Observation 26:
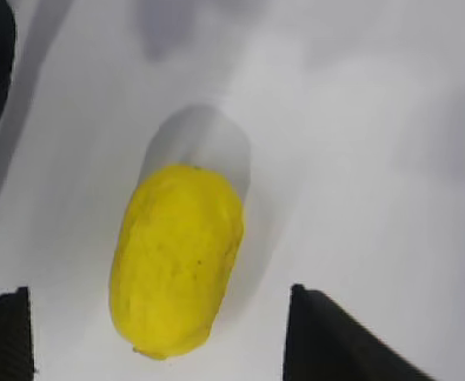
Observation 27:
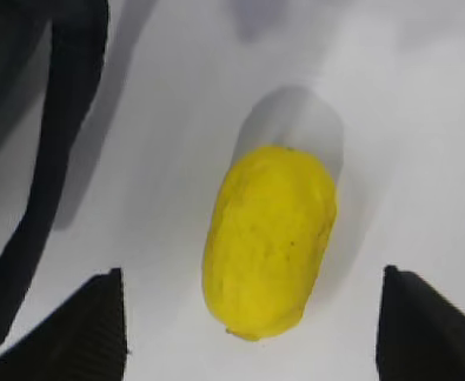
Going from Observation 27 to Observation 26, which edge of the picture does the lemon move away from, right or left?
right

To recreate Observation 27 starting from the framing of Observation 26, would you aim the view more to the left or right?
left

